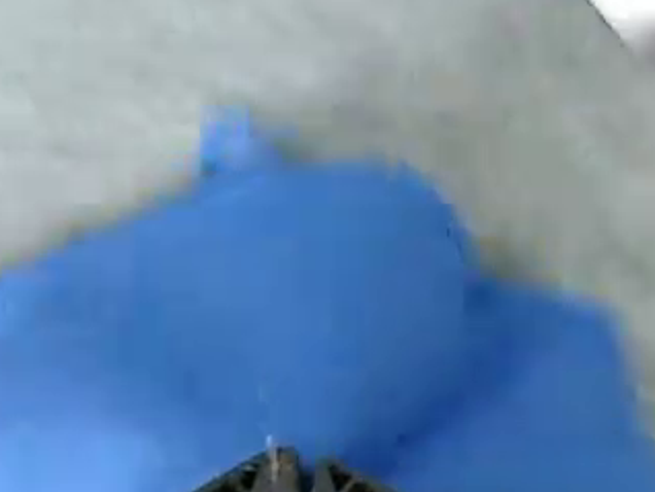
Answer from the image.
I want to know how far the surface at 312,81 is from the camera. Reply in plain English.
Its depth is about 321 mm.
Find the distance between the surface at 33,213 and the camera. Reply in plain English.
Roughly 314 mm.
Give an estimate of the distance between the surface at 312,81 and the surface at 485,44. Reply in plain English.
Around 60 mm.
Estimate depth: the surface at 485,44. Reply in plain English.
The depth is 322 mm.
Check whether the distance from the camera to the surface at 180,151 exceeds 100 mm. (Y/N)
Y
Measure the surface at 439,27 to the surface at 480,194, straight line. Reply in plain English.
I'd say 59 mm.
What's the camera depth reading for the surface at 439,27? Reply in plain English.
I'd say 323 mm.
